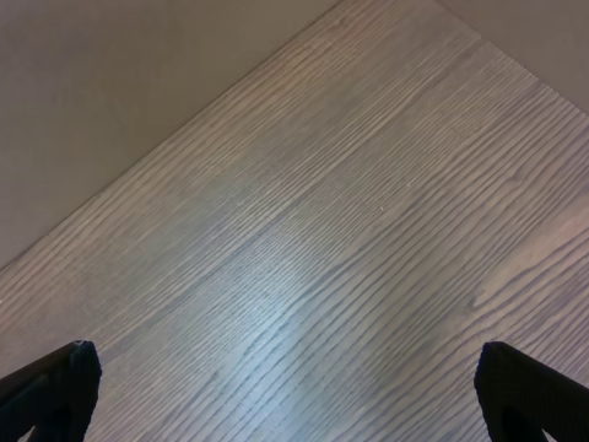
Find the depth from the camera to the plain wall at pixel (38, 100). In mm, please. approx. 329 mm
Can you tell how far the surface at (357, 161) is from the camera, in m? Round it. approx. 0.47 m
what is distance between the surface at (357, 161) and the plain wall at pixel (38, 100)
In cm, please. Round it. approx. 32 cm
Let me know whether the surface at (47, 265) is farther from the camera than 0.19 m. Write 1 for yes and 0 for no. 1
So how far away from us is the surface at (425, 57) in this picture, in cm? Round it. approx. 50 cm
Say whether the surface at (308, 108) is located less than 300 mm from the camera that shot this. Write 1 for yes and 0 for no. 0
